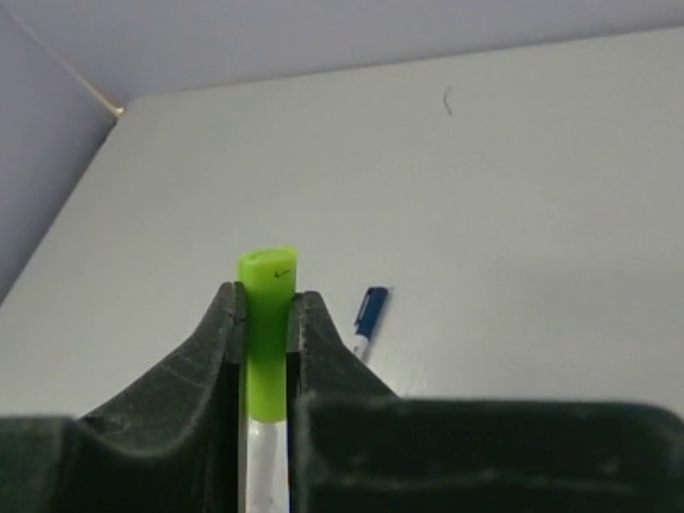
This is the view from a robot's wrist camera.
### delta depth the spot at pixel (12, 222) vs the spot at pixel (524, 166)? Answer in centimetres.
29.8 centimetres.

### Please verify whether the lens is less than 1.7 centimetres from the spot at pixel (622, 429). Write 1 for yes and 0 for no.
0

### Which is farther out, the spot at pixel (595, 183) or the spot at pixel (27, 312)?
The spot at pixel (27, 312).

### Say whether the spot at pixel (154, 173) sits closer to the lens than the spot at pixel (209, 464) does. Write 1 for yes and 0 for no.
0

